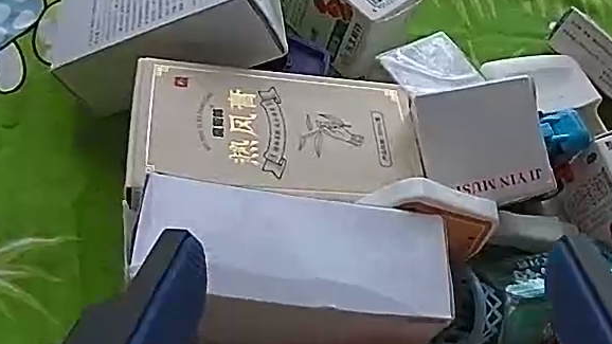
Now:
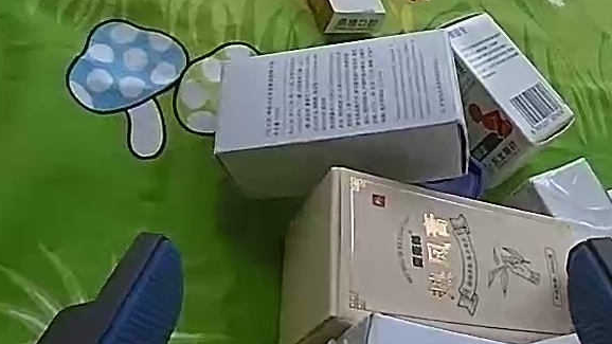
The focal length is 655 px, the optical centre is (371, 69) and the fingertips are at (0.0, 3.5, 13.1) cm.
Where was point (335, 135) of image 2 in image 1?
[141, 32]
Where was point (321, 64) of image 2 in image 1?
out of view
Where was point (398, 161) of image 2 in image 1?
[212, 48]
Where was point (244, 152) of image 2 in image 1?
[72, 66]
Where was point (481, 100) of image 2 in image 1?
out of view
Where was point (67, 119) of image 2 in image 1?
out of view
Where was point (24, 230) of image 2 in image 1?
out of view
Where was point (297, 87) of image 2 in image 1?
out of view
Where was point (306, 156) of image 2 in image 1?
[126, 59]
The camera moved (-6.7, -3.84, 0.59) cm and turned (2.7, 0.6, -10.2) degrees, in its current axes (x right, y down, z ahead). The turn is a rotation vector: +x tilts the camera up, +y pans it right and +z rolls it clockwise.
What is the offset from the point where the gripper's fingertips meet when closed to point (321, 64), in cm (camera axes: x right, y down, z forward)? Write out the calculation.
In image 1: out of view, so can't triangulate
Depth by eye ≈ 22.8 cm
Right of the camera = (x − centre x) × depth / focal length = (321 − 371) × 22.8 / 655 = -1.7 cm
Down from the camera = (y − centre y) × depth / focal length = (64 − 69) × 22.8 / 655 = -0.2 cm
Offset = (right, down, depth) − fingertips = (-1.7, -0.2, 22.8) − (0.0, 3.5, 13.1) = (-1.7, -3.7, 9.7) cm
Between the fingers? no
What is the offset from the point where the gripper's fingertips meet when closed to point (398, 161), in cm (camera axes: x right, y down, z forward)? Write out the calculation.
In image 1: (212, 48)
Lens distortion: small
Without the rotation = (212, 48) rotated by (-2.7, -0.6, 10.2) degrees = (208, 50)
Disparity in x = 208 − 398 = -190 px
Pixels from centre = 208 − 371 = -163 px
Depth = (focal length × move right − pixels from centre × move ahead) / disparity = (655 × (-6.7) − (-163) × 0.59) / (-190) = (-4388.5 − (-96.17)) / (-190) = -4292.33 / (-190) = 22.6 cm
Right of the camera = (x − centre x) × depth / focal length = (398 − 371) × 22.6 / 655 = 0.9 cm
Down from the camera = (y − centre y) × depth / focal length = (161 − 69) × 22.6 / 655 = 3.2 cm
Offset = (right, down, depth) − fingertips = (0.9, 3.2, 22.6) − (0.0, 3.5, 13.1) = (0.9, -0.3, 9.5) cm
Between the fingers? no
